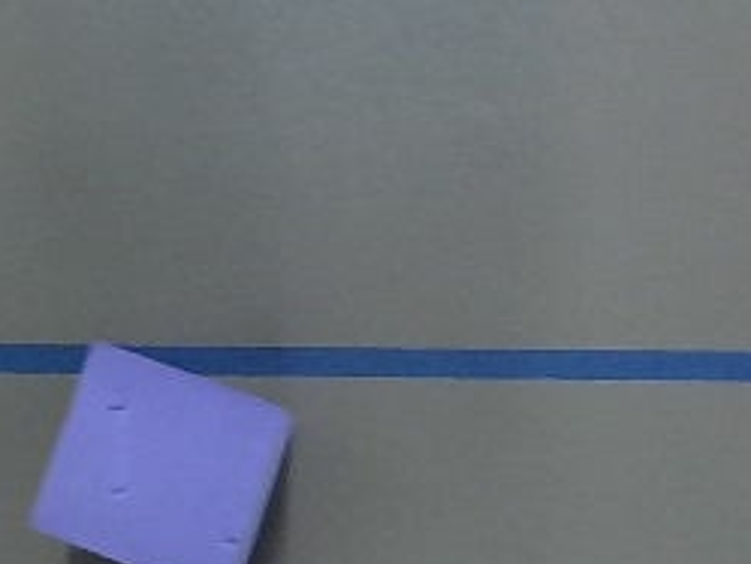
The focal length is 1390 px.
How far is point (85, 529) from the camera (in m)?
0.415
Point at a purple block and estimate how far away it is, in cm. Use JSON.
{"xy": [161, 475], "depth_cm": 41.4}
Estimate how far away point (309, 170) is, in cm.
47.9
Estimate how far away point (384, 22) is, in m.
0.482
